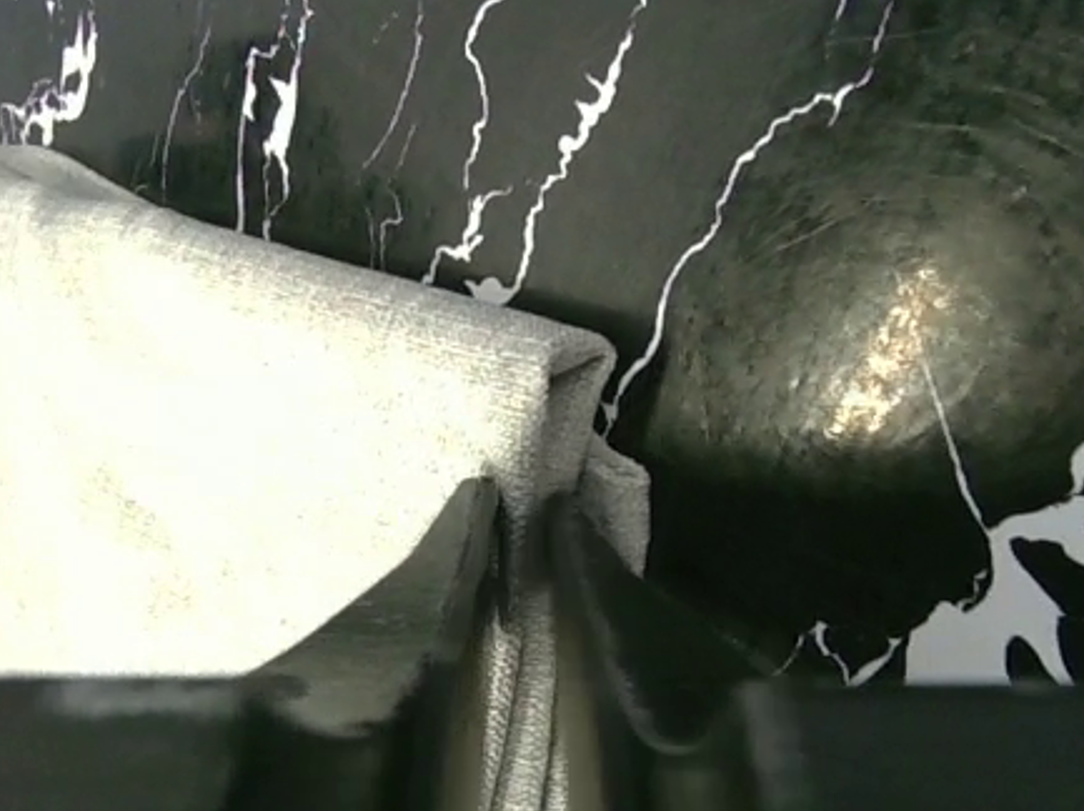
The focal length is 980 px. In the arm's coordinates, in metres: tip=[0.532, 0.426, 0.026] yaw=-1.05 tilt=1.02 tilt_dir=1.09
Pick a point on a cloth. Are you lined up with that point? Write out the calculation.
Cloth: pixel (214, 424)
Going straight down, the gripper lands at: (554, 505)
Offset right in the image ≈ -0.077 m
Offset up in the image ≈ 0.009 m
Image right, in the arm's axes = (cos(yaw), sin(yaw)) = (cos(-1.05), sin(-1.05)) = (0.498, -0.867)
Image up, in the arm's axes = (-sin(yaw), cos(yaw)) = (0.867, 0.498)
Move = offset right · image right + offset up · image up = -0.077 · (0.498, -0.867) + 0.009 · (0.867, 0.498) = (-0.031, 0.071) m
Target = tip + move = (0.532, 0.426) + (-0.031, 0.071) = (0.501, 0.497) m
Length of the move = √((-0.031)² + 0.071²) = 0.077 m
Lined up (within 0.02 m)? 0.077 ≥ 0.02, so no
